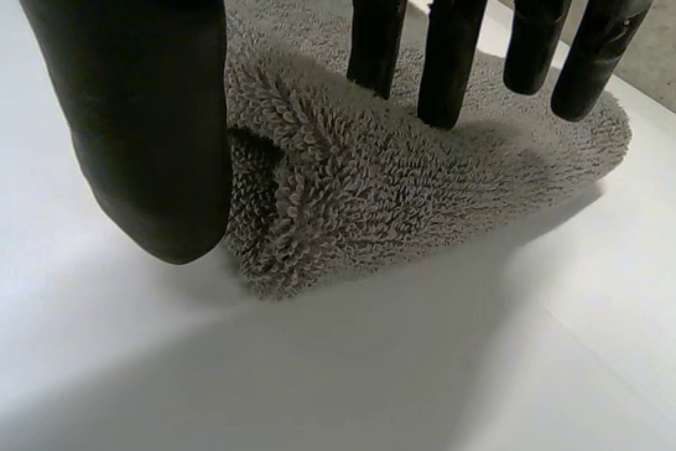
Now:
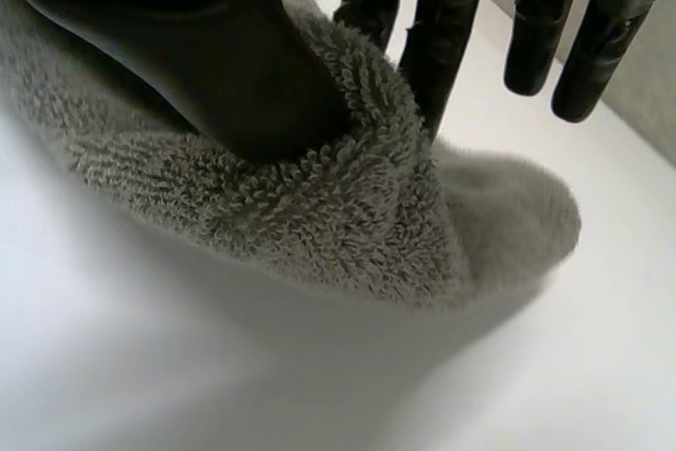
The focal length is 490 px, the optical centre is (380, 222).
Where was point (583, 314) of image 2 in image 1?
[660, 271]
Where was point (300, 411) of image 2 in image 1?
[393, 432]
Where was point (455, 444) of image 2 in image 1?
[574, 440]
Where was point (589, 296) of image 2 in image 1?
[660, 252]
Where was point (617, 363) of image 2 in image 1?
out of view
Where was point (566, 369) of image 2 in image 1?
[662, 335]
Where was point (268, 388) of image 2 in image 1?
[349, 409]
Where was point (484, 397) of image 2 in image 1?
[589, 379]
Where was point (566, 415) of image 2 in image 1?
out of view
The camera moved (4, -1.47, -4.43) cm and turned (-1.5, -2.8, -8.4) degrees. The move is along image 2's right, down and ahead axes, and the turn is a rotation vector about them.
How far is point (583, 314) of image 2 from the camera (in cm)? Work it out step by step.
In image 1: (660, 271)
Lens distortion: small
With the camera's turn undone = (660, 271) rotated by (1.5, 2.8, 8.4) degrees = (682, 303)
Shift in x = 682 - 583 = 99 px
Pixels from centre = 682 - 380 = 302 px
Depth = (focal length * move right - pixels from centre * move ahead) / shift = (490 * 4 - 302 * (-4.43)) / 99 = (1960 - (-1337.86)) / 99 = 3297.86 / 99 = 33.3 cm
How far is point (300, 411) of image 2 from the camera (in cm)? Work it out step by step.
In image 1: (393, 432)
Lens distortion: small
With the camera's turn undone = (393, 432) rotated by (1.5, 2.8, 8.4) degrees = (387, 419)
Shift in x = 387 - 300 = 87 px
Pixels from centre = 387 - 380 = 7 px
Depth = (focal length * move right - pixels from centre * move ahead) / shift = (490 * 4 - 7 * (-4.43)) / 87 = (1960 - (-31.01)) / 87 = 1991.01 / 87 = 22.9 cm
